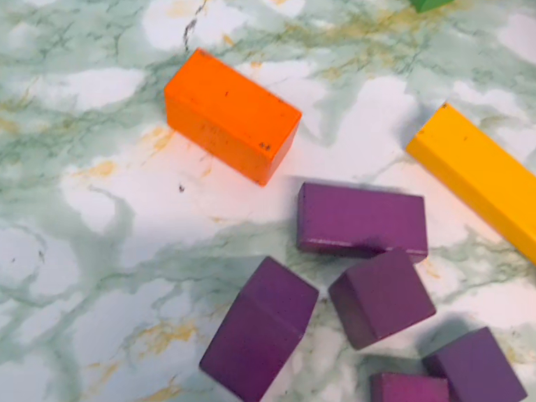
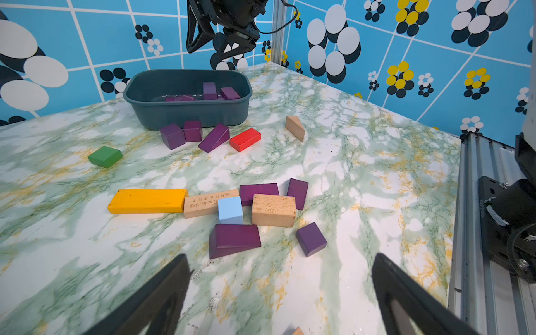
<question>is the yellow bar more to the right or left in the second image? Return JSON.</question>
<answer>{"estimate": "left"}</answer>
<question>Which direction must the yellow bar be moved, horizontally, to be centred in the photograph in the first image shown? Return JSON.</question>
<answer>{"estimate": "left"}</answer>
